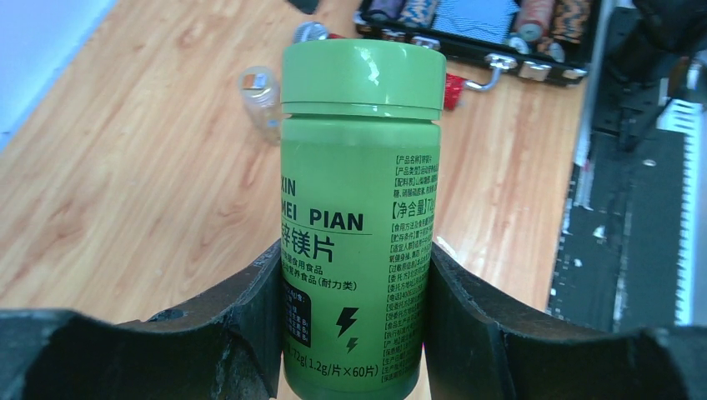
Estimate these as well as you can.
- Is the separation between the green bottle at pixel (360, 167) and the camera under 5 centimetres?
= no
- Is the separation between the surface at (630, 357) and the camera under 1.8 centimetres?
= no
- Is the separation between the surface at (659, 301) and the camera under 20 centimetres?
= no
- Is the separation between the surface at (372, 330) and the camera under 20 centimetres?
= yes
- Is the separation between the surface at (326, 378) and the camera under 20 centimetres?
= yes
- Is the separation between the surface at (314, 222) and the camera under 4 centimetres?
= no
